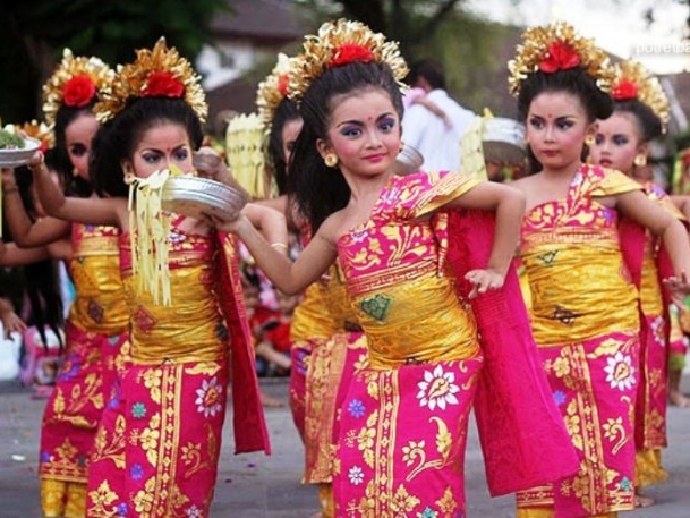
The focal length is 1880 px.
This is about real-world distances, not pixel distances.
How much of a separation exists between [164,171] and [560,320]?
1.80m

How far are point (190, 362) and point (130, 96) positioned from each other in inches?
40.7

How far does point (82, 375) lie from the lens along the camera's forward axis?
7.74 m

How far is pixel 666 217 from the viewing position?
6957mm

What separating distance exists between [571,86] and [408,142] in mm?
4927

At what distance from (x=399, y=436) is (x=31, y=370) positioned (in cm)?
943

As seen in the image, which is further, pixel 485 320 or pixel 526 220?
pixel 526 220

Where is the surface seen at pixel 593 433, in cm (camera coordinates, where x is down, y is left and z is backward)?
(62, -88, -668)

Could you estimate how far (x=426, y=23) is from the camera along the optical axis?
2148 cm

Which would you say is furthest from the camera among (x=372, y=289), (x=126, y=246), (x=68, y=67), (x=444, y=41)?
(x=444, y=41)

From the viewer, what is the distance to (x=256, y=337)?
1415cm

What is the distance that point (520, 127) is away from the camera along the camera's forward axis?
8.17 m

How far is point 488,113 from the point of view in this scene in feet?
30.3

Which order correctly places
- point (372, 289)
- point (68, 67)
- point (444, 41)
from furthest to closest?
point (444, 41) → point (68, 67) → point (372, 289)

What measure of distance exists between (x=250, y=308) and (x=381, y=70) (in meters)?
8.06

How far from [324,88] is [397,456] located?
122 centimetres

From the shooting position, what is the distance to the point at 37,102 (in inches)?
611

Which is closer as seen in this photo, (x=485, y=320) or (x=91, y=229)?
(x=485, y=320)

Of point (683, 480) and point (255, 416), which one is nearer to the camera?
point (255, 416)

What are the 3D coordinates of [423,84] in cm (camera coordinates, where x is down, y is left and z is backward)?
(-115, -52, -1236)

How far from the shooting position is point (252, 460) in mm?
9691

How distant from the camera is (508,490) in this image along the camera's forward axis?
5.70 metres

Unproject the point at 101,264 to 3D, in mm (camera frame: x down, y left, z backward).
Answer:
(23, 1003, -7714)
